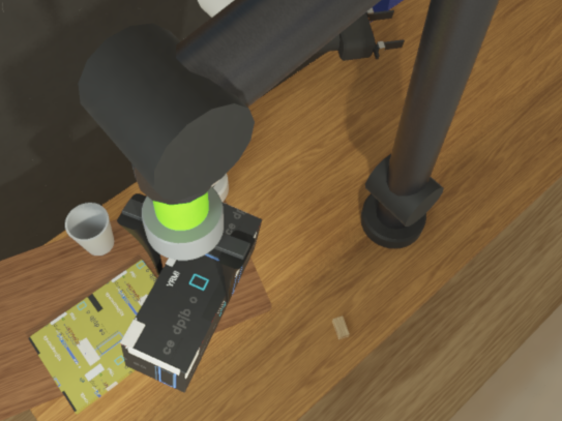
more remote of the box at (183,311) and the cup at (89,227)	the cup
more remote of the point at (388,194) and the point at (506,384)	the point at (506,384)
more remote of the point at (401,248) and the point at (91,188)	the point at (91,188)
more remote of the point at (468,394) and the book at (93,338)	the point at (468,394)
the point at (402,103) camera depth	119 cm
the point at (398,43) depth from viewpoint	115 cm
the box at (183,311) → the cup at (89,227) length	49 cm
